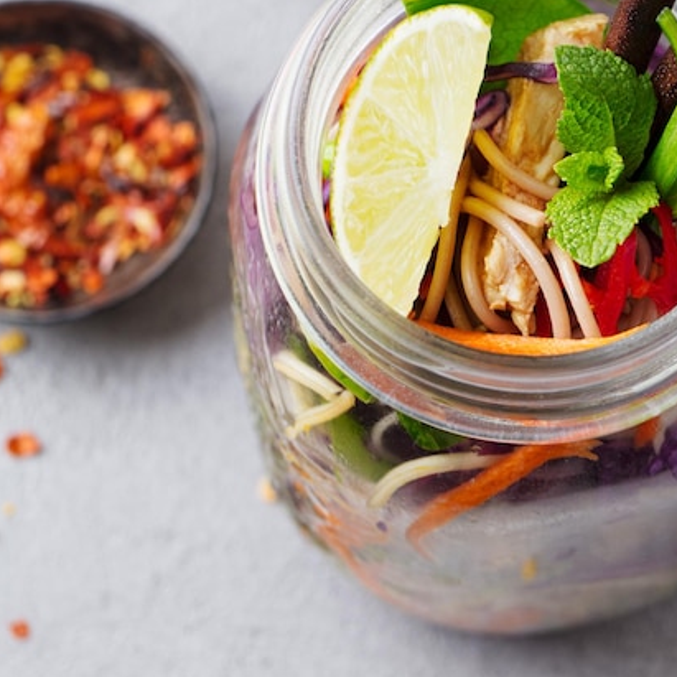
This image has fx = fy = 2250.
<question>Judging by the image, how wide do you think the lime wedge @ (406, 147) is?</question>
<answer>1.9 cm</answer>
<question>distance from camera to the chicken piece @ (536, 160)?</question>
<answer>36.1 cm</answer>
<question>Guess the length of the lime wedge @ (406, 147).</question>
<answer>4.6 cm</answer>
